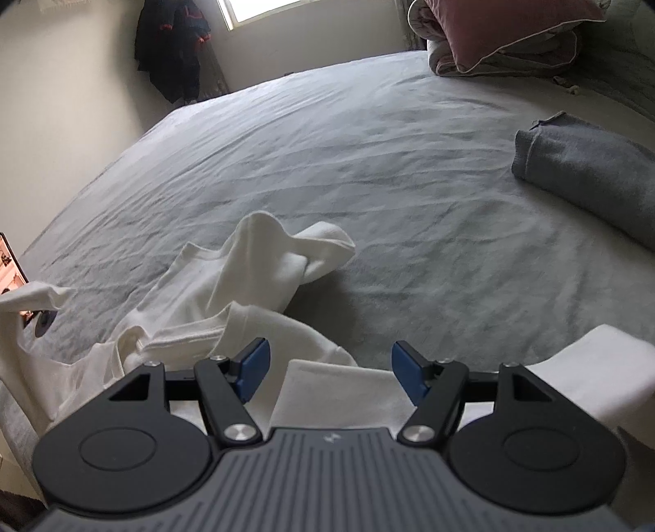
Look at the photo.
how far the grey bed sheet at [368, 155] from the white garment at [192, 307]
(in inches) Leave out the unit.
11.5
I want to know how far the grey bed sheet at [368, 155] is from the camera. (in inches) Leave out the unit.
15.1
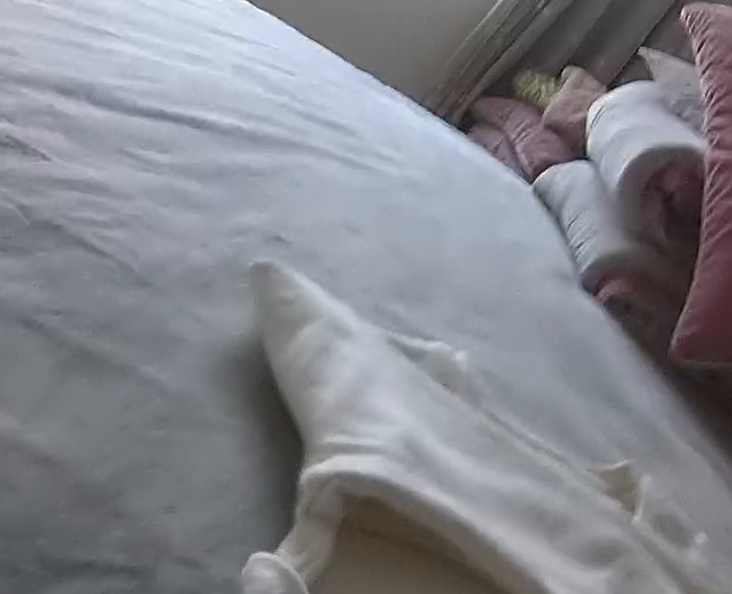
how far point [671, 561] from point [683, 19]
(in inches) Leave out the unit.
38.7
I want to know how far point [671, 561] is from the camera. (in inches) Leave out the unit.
13.6
